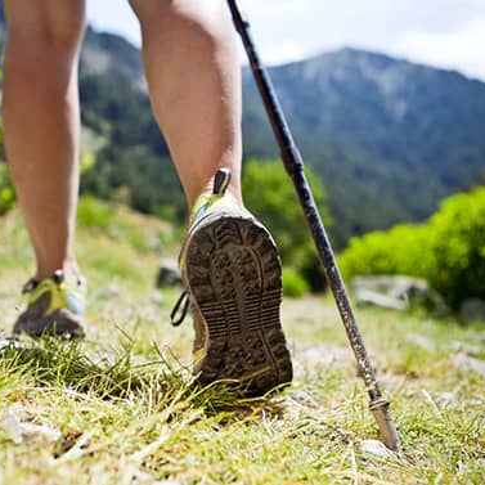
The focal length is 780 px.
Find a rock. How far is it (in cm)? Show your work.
Pixel: (398, 293)
Edge pixels: (353, 286), (444, 301)
Span in pixels = √((444 − 353)² + (301 − 286)²) = 92 px
Physical span ≈ 52.9 cm
Depth = focal length × physical span ÷ span in pixels = 780 × 52.9 ÷ 92 = 448.5 cm
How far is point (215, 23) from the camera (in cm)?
175.1
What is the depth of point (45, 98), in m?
1.927
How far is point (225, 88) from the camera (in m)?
1.735
